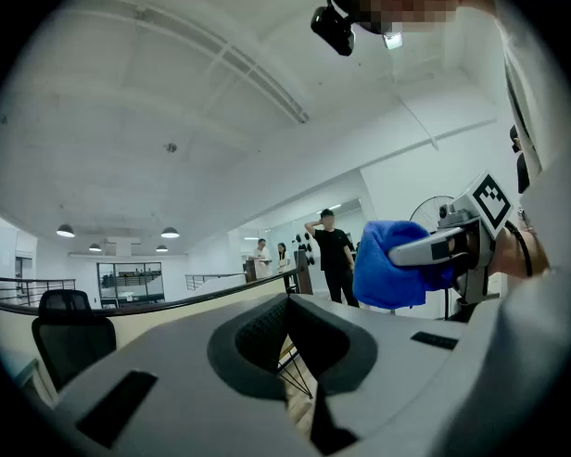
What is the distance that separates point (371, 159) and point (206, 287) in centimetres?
331.6

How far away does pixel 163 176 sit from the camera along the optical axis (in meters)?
2.614

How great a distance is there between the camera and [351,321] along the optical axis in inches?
2.47

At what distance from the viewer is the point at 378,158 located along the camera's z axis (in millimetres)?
1453

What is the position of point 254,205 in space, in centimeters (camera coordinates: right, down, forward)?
(-63.3, -47.3, 277.7)

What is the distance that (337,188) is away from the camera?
3661 millimetres

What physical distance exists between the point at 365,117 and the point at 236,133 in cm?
226.0

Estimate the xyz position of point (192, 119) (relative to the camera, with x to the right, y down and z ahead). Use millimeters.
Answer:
(-1572, -1839, 1712)

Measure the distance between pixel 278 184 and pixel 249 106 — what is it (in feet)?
4.732

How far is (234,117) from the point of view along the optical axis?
1.955m

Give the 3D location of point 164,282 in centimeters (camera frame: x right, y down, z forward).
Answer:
(-568.2, 257.1, 513.3)

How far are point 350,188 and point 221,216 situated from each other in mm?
3557

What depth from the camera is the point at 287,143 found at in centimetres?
231.4

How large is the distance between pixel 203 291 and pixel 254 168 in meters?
2.663

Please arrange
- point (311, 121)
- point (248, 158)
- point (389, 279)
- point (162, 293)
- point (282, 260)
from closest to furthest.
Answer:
point (389, 279) → point (311, 121) → point (248, 158) → point (282, 260) → point (162, 293)

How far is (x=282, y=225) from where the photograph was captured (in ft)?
15.754

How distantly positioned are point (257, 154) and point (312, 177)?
1562 millimetres

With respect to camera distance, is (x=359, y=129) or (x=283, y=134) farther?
(x=283, y=134)

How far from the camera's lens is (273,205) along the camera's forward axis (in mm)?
2470

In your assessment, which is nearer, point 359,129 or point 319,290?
point 359,129

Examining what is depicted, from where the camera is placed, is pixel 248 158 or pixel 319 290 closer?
pixel 248 158

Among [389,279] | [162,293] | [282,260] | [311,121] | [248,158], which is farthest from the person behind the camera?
[162,293]

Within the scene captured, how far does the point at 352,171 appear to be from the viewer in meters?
1.716
